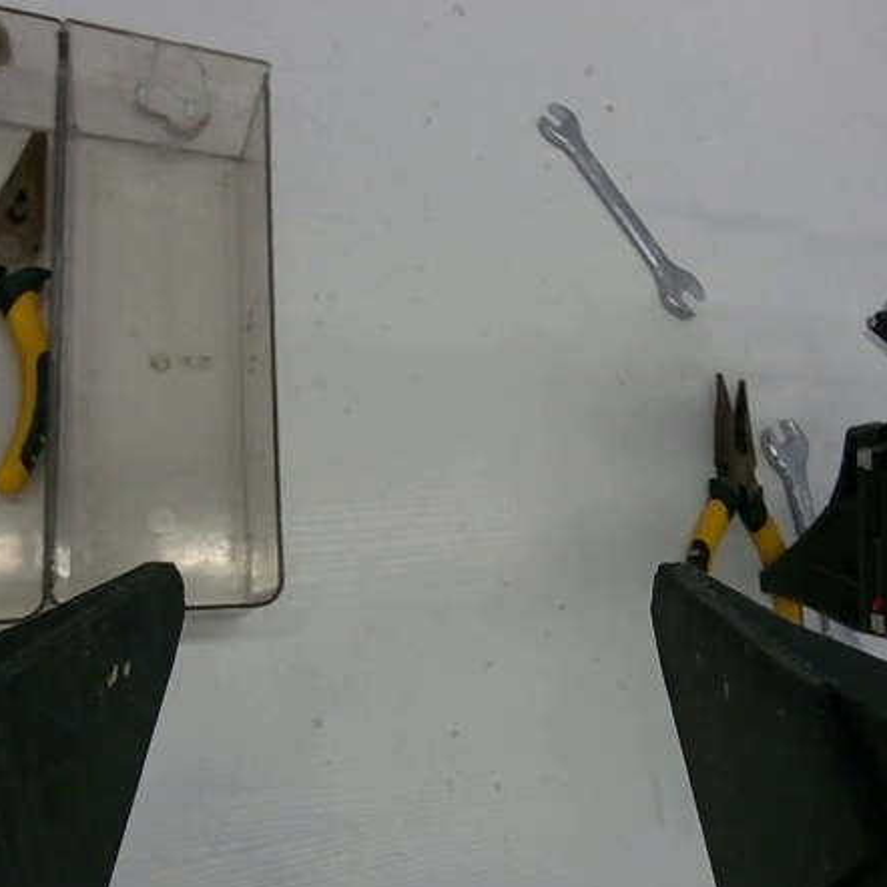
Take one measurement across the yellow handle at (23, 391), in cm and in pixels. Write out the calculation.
Physical size: about 8.3 cm
Opposite edges: (15, 495), (32, 291)
Size in pixels = sqrt((32 - 15)^2 + (495 - 291)^2) = 205 px
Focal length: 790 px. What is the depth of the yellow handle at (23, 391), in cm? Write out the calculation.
Distance = focal length * physical size / size in pixels = 790 * 8.3 / 205 = 32.0 cm
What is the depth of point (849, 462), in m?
0.364
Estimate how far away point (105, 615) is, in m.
0.118
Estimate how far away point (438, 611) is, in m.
0.367
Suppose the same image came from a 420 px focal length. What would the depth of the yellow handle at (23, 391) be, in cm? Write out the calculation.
Distance = focal length * physical size / size in pixels = 420 * 8.3 / 205 = 17.0 cm
